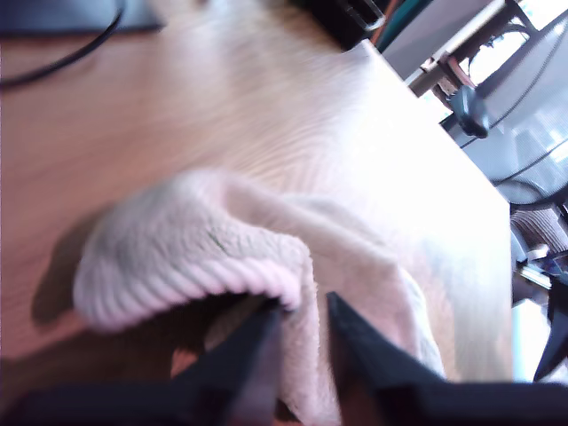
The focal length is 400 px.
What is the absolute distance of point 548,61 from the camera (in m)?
1.168

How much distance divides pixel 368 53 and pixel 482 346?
0.469 m

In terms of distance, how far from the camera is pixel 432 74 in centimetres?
198.2

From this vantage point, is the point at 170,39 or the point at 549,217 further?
the point at 549,217

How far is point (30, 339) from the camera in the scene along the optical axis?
15.7cm

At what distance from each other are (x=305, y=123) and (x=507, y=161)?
1.343m

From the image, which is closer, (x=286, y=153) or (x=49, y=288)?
(x=49, y=288)

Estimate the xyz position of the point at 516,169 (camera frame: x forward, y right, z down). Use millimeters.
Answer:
(1494, 836, -180)

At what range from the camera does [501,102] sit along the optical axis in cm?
126.5

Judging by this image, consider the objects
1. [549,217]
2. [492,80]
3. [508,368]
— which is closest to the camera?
[508,368]

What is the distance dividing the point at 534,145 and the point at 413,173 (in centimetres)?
118.4

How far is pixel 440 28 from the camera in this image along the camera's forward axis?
1.833 meters

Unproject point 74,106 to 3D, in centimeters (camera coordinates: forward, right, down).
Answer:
(22.8, -12.2, -6.3)

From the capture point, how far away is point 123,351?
0.577ft

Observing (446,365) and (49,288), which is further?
(446,365)

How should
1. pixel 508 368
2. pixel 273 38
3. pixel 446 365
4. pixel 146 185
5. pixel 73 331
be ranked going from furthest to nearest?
pixel 273 38
pixel 508 368
pixel 446 365
pixel 146 185
pixel 73 331

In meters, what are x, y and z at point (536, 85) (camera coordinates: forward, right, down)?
(1.231, 0.752, -0.404)

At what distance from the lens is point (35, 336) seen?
15.8 centimetres

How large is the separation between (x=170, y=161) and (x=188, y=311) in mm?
100

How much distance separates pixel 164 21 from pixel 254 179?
6.14 inches

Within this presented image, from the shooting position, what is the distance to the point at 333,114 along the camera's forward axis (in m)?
0.439

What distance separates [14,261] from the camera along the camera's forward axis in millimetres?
168

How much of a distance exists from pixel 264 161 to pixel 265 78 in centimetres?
11.6
